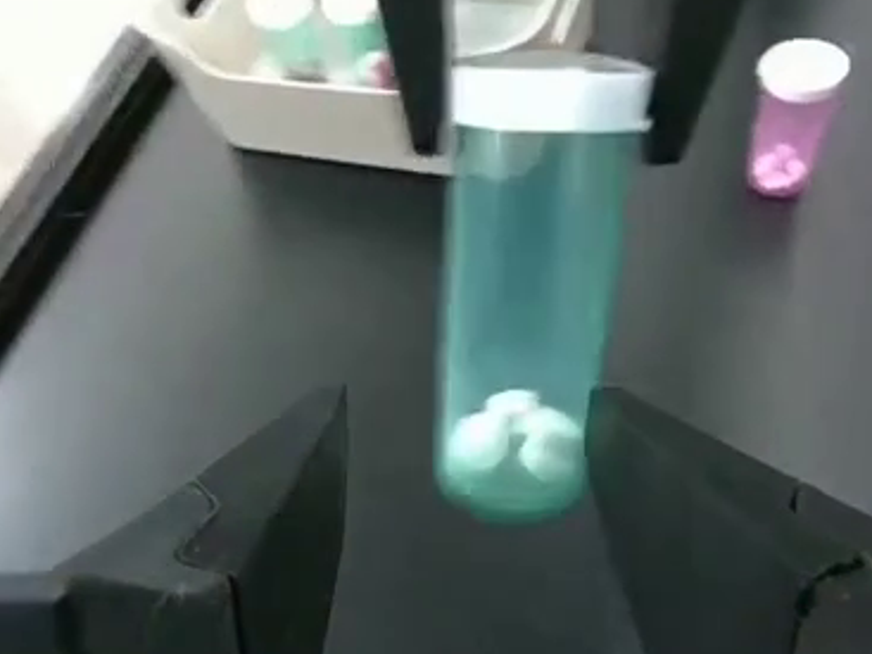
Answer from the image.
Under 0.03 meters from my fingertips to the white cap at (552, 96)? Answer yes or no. No.
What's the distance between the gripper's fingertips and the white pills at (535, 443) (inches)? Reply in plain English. The separation between the fingertips and the white pills at (535, 443) measures 0.4 inches.
